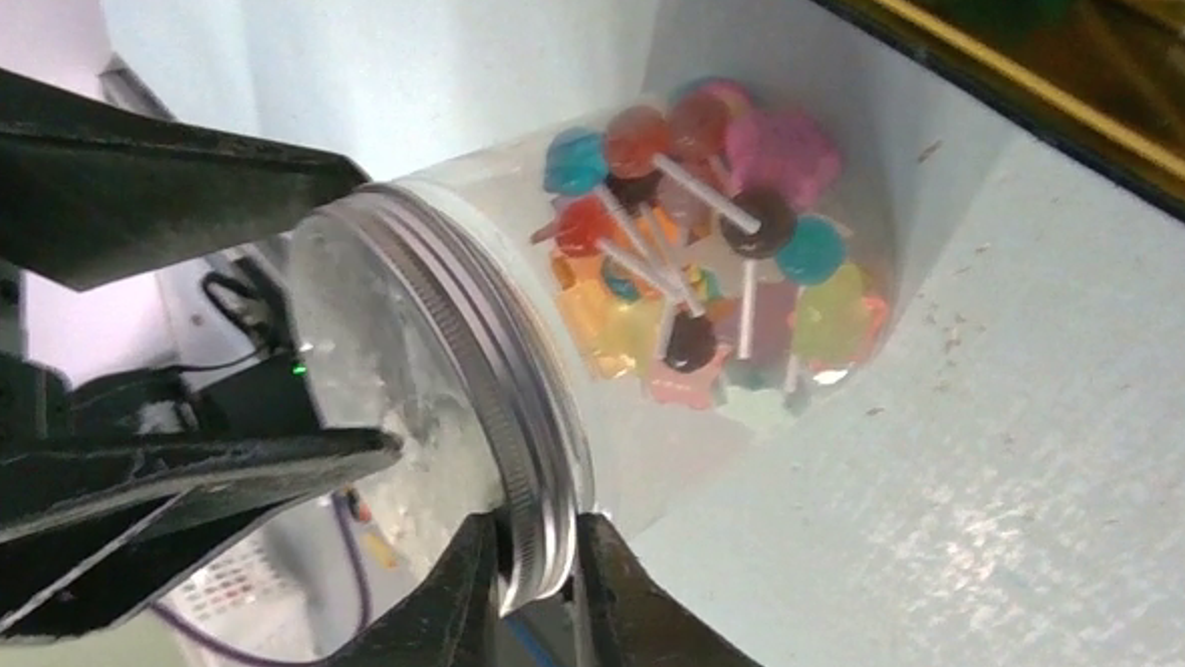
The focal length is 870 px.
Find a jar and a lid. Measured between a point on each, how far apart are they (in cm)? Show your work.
Jar: pixel (587, 302), depth ≈ 14.3 cm
Lid: pixel (432, 368), depth ≈ 14.1 cm
Gap in the image plane ≈ 2.8 cm
Depth gap = 14.3 - 14.1 = 0.2 cm
Straight-line distance = √(gap in the image plane² + depth gap²) = √(2.8² + 0.2²) = 2.8 cm
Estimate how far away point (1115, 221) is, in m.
0.147
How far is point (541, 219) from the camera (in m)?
0.147
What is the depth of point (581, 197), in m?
0.153
